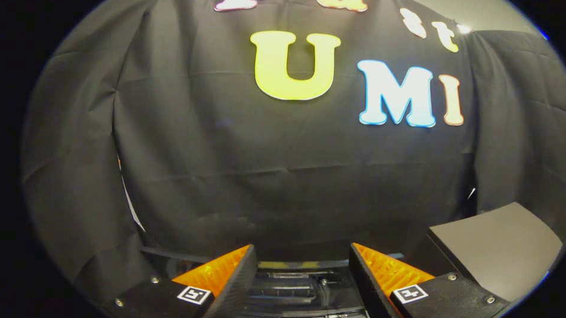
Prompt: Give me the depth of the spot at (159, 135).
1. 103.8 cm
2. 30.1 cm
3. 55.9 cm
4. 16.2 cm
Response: 3

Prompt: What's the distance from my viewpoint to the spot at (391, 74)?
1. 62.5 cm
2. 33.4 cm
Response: 1

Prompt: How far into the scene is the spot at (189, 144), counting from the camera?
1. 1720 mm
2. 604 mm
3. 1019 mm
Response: 2

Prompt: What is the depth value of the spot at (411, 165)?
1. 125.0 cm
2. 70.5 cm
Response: 2

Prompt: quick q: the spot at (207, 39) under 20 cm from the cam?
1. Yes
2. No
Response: 2

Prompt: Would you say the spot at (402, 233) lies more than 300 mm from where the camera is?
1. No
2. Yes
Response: 2

